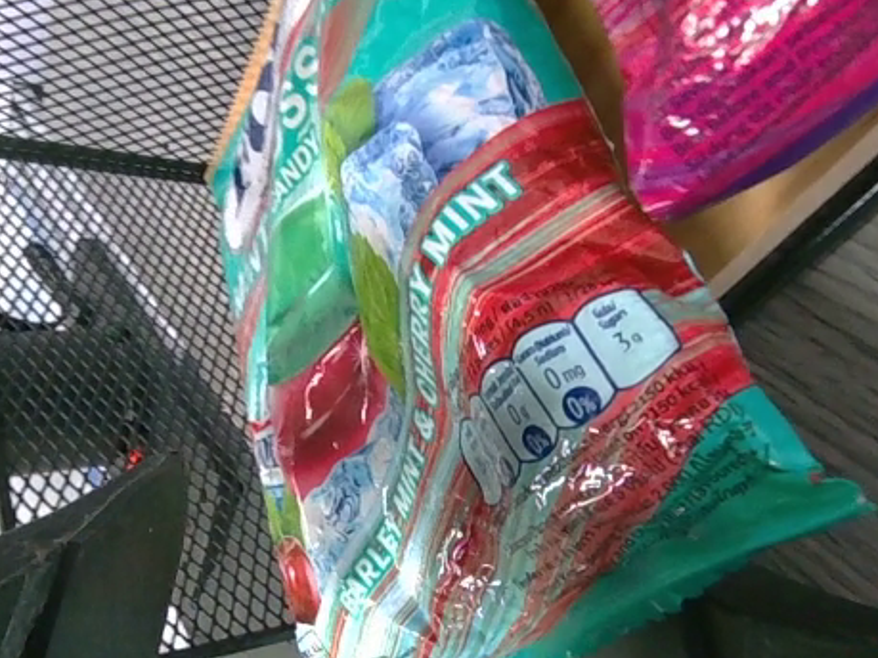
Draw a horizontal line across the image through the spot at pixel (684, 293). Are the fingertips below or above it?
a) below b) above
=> a
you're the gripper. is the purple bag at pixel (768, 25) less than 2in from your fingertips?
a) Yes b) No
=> b
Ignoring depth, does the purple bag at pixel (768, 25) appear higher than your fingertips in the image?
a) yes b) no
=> a
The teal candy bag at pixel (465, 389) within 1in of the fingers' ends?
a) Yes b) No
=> b
